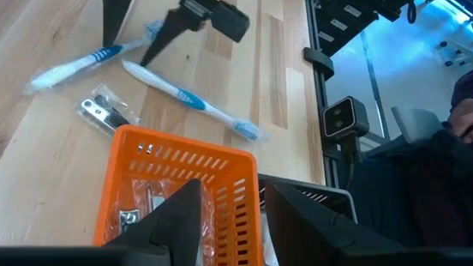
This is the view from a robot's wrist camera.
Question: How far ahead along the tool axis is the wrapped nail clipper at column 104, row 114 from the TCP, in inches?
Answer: 6 inches

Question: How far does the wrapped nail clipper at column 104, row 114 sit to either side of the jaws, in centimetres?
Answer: 11 centimetres left

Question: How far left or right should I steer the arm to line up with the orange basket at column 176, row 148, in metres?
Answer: 0.04 metres left

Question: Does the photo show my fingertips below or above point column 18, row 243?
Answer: above

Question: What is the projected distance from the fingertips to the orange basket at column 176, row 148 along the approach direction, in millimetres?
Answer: 107 millimetres

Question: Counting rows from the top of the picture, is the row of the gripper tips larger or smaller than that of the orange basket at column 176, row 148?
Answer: larger

